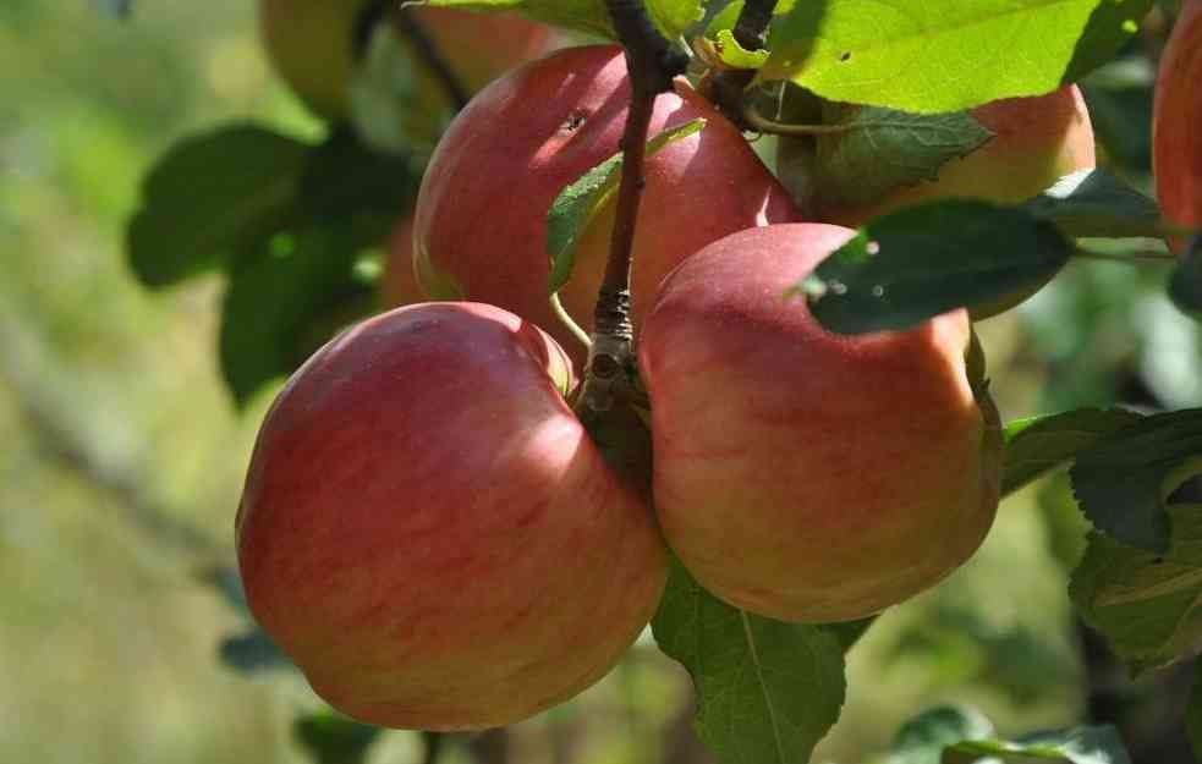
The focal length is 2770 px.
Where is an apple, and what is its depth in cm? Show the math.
Pixel: (442, 523)
Edge pixels: (335, 340), (548, 703)
Apparent size = √((548 - 335)² + (703 - 340)²) = 421 px
Real size ≈ 7.8 cm
Depth = focal length × real size / apparent size = 2770 × 7.8 / 421 = 51.3 cm
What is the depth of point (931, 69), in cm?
53.6
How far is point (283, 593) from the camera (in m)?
0.517
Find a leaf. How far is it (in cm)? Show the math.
Pixel: (933, 265)
Edge pixels: (796, 290), (1063, 236)
Apparent size = √((1063 - 796)² + (290 - 236)²) = 272 px
Real size ≈ 4.5 cm
Depth = focal length × real size / apparent size = 2770 × 4.5 / 272 = 45.8 cm
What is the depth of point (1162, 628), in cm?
59.2
